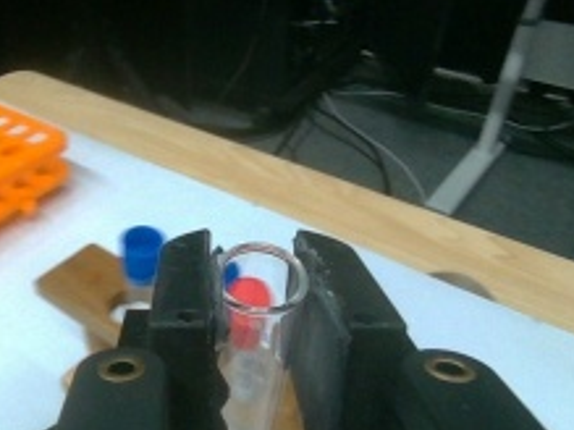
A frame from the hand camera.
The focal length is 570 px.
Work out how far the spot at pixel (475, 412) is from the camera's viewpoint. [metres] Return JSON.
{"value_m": 0.064}
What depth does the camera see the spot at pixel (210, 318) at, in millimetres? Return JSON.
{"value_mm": 77}
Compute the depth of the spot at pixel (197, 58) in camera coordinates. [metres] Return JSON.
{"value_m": 1.596}
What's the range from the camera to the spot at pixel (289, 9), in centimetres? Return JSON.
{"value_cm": 157.9}
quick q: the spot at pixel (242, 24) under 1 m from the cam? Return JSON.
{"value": false}
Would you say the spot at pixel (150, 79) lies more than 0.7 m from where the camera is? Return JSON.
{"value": true}
